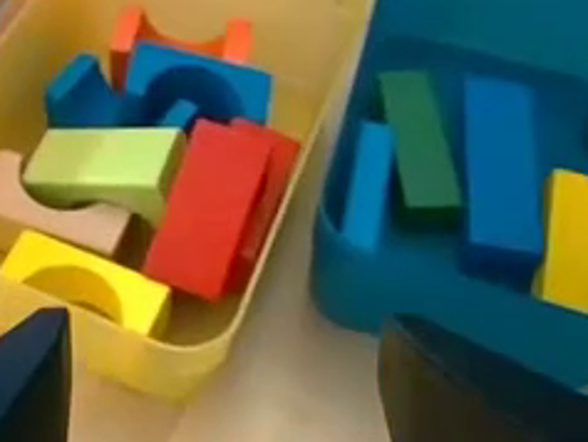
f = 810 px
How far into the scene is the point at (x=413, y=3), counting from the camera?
399 millimetres
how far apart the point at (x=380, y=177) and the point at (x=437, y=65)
99 millimetres
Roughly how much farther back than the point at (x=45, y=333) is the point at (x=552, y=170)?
288 millimetres
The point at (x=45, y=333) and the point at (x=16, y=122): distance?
255 millimetres
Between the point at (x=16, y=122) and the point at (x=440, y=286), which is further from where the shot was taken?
the point at (x=16, y=122)
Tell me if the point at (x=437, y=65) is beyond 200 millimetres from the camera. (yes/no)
yes
